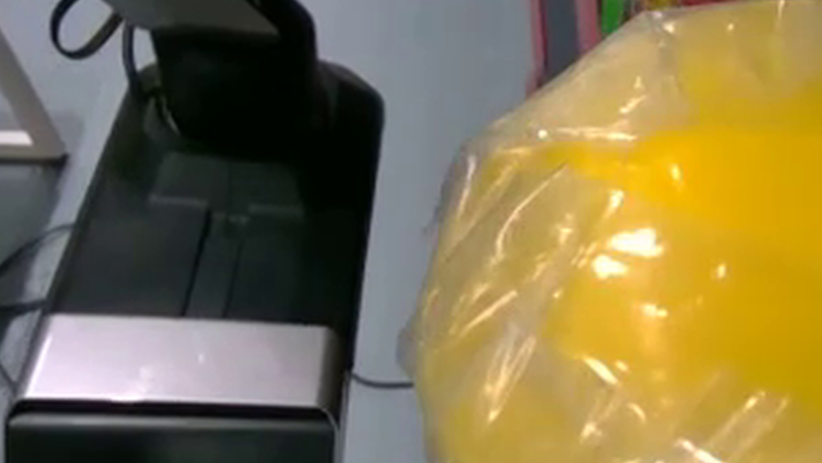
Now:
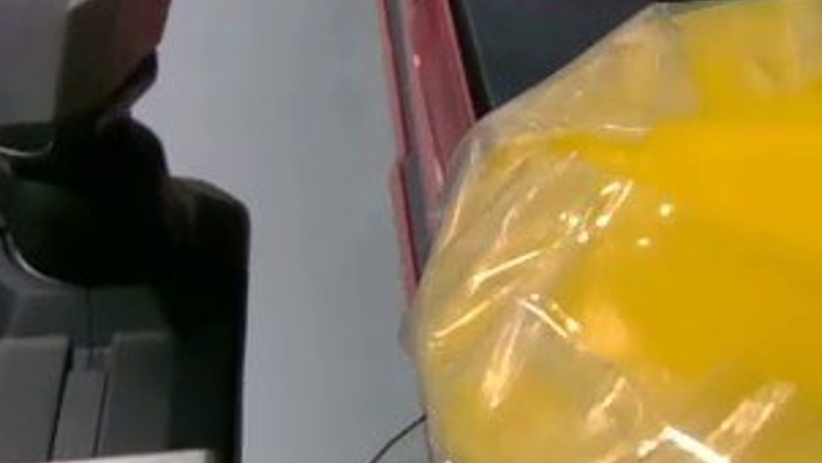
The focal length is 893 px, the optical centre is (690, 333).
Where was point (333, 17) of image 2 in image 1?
out of view
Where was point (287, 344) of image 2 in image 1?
[413, 239]
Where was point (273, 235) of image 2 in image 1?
[408, 133]
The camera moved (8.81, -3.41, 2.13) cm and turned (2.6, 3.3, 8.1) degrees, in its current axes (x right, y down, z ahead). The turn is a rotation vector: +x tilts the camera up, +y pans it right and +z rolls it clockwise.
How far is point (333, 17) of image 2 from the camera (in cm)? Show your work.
Match in image 1: out of view, so can't triangulate
Estimated depth ~ 189.0 cm
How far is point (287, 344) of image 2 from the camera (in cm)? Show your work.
Match in image 1: (413, 239)
Lens distortion: small
With the camera's turn undone = (413, 239) rotated by (-2.6, -3.3, -8.1) degrees = (349, 322)
Parallax in x = 349 - 287 = 62 px
Pixels from centre = 349 - 690 = -341 px
Depth = (focal length * move right - pixels from centre * move ahead) / parallax = (893 * 8.81 - (-341) * 2.13) / 62 = (7867.33 - (-726.33)) / 62 = 8593.66 / 62 = 138.6 cm
